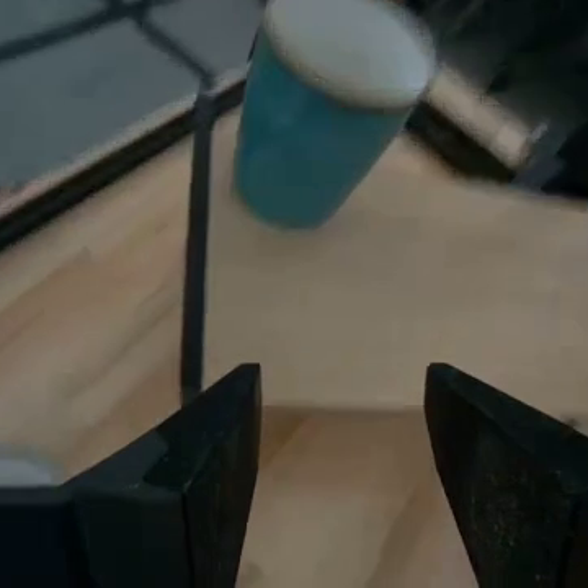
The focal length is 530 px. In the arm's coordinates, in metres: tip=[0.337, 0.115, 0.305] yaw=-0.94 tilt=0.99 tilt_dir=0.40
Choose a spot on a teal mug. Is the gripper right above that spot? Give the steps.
Teal mug: pixel (316, 113)
Spot straight below the gripper: (164, 575)
Error right in the image ≈ 0.017 m
Error up in the image ≈ 0.174 m
Image right, in the arm's axes = (cos(yaw), sin(yaw)) = (cos(-0.94), sin(-0.94)) = (0.590, -0.808)
Image up, in the arm's axes = (-sin(yaw), cos(yaw)) = (0.808, 0.590)
Move = error right × image right + error up × image up = 0.017 × (0.590, -0.808) + 0.174 × (0.808, 0.590) = (0.151, 0.089) m
Target = tip + move = (0.337, 0.115) + (0.151, 0.089) = (0.488, 0.204) m
Length of the move = √(0.151² + 0.089²) = 0.175 m
Lined up (within 0.02 m)? 0.175 ≥ 0.02, so no
